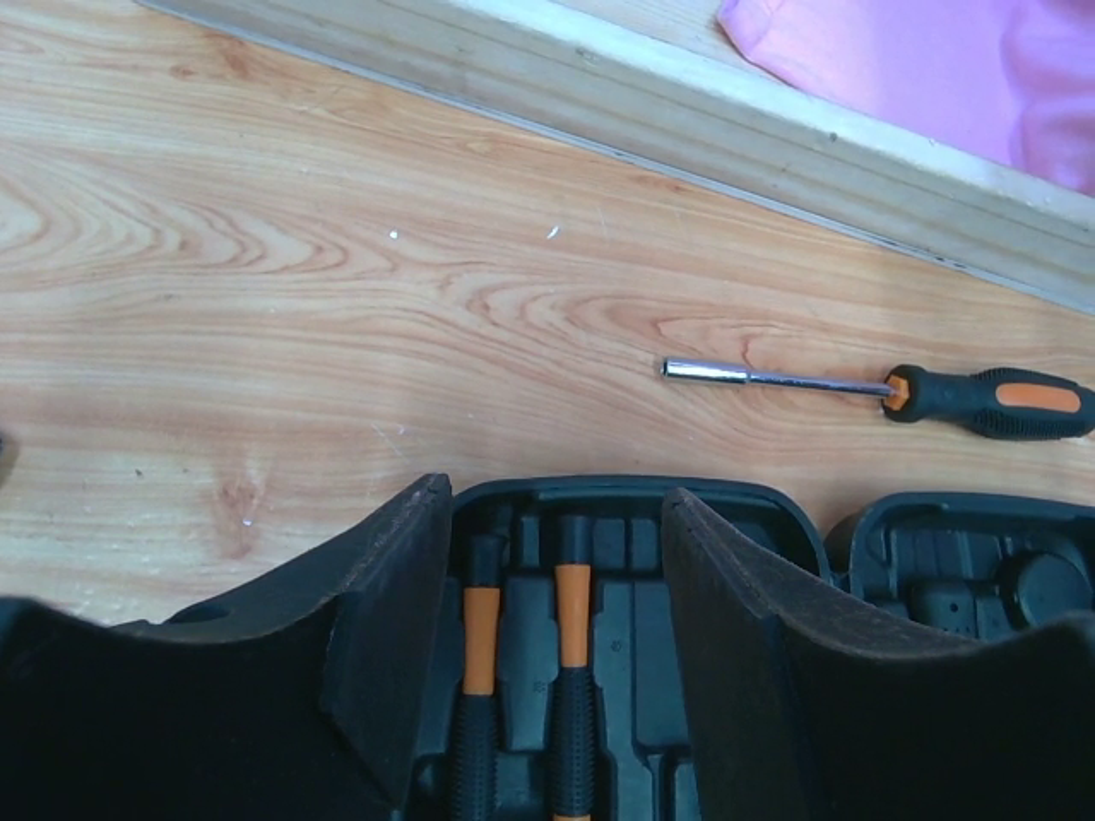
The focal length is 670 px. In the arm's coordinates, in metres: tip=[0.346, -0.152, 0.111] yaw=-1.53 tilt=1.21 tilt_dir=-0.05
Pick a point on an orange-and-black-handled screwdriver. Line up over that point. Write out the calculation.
Orange-and-black-handled screwdriver: pixel (572, 696)
Where the gripper would land: (504, 541)
Gap right in the picture: about 0.023 m
Gap up in the picture: about -0.046 m
Picture right, in the arm's axes = (cos(yaw), sin(yaw)) = (cos(-1.53), sin(-1.53)) = (0.041, -0.999)
Picture up, in the arm's axes = (-sin(yaw), cos(yaw)) = (0.999, 0.041)
Move = gap right * picture right + gap up * picture up = 0.023 * (0.041, -0.999) + (-0.046) * (0.999, 0.041) = (-0.045, -0.025) m
Target = tip + move = (0.346, -0.152) + (-0.045, -0.025) = (0.301, -0.177) m
Distance to move = sqrt((-0.045)^2 + (-0.025)^2) = 0.051 m
Lined up before the move (within 0.02 m)? 0.051 >= 0.02, so no
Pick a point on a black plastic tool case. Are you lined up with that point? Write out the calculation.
Black plastic tool case: pixel (644, 768)
Where the gripper would land: (504, 541)
Gap right in the picture: about 0.048 m
Gap up in the picture: about -0.067 m
Picture right, in the arm's axes = (cos(yaw), sin(yaw)) = (cos(-1.53), sin(-1.53)) = (0.041, -0.999)
Picture up, in the arm's axes = (-sin(yaw), cos(yaw)) = (0.999, 0.041)
Move = gap right * picture right + gap up * picture up = 0.048 * (0.041, -0.999) + (-0.067) * (0.999, 0.041) = (-0.065, -0.051) m
Target = tip + move = (0.346, -0.152) + (-0.065, -0.051) = (0.281, -0.203) m
Distance to move = sqrt((-0.065)^2 + (-0.051)^2) = 0.083 m
Lined up (within 0.02 m)? 0.083 >= 0.02, so no
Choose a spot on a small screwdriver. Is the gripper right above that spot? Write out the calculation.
Small screwdriver: pixel (1001, 402)
Where the gripper would land: (504, 541)
Gap right in the picture: about 0.205 m
Gap up in the picture: about 0.068 m
Picture right, in the arm's axes = (cos(yaw), sin(yaw)) = (cos(-1.53), sin(-1.53)) = (0.041, -0.999)
Picture up, in the arm's axes = (-sin(yaw), cos(yaw)) = (0.999, 0.041)
Move = gap right * picture right + gap up * picture up = 0.205 * (0.041, -0.999) + 0.068 * (0.999, 0.041) = (0.076, -0.202) m
Target = tip + move = (0.346, -0.152) + (0.076, -0.202) = (0.422, -0.354) m
Distance to move = sqrt(0.076^2 + (-0.202)^2) = 0.216 m
Lined up (within 0.02 m)? 0.216 >= 0.02, so no
